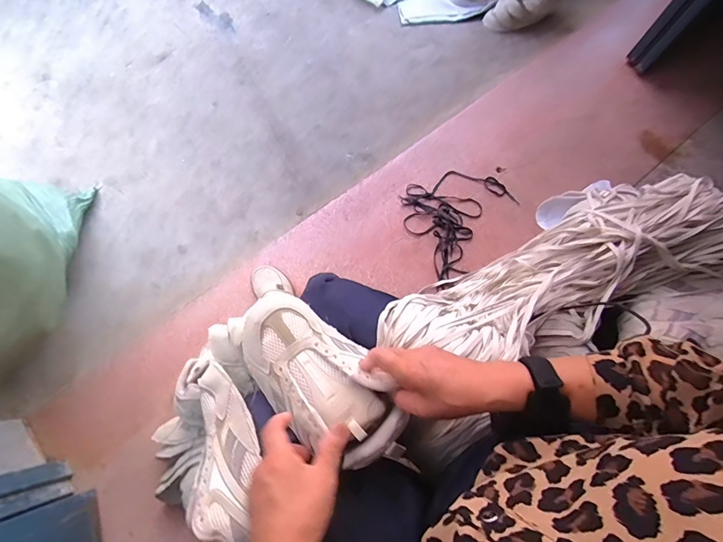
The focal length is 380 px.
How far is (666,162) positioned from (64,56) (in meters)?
1.948

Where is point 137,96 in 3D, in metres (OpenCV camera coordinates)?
(-0.693, -0.542, 1.173)

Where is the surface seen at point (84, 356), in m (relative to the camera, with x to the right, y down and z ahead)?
(-0.636, 0.196, 0.867)

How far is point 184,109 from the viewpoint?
3.771ft

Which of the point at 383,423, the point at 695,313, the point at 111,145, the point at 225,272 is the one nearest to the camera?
the point at 383,423

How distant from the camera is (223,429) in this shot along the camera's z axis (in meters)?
0.429

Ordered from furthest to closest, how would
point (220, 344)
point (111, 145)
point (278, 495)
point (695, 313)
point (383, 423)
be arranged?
point (111, 145) → point (695, 313) → point (220, 344) → point (383, 423) → point (278, 495)

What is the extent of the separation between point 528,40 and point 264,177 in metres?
1.081

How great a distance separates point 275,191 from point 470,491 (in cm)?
90.1

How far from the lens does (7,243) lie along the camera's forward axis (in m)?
0.605

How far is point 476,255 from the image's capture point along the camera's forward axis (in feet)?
3.259

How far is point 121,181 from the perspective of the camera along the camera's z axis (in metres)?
1.060

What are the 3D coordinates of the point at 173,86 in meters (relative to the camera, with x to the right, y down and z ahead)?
(-0.590, -0.578, 1.187)

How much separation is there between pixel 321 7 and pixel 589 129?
1.002 metres

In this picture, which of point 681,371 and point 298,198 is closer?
point 681,371

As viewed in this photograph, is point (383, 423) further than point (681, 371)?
Yes

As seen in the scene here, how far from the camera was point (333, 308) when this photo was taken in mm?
512

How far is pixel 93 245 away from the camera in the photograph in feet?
3.220

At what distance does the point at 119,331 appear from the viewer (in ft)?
2.909

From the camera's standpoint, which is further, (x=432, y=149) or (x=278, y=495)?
(x=432, y=149)

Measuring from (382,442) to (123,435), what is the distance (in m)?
0.708

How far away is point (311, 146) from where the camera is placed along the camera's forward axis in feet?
3.651

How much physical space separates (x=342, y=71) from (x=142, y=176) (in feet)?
2.250
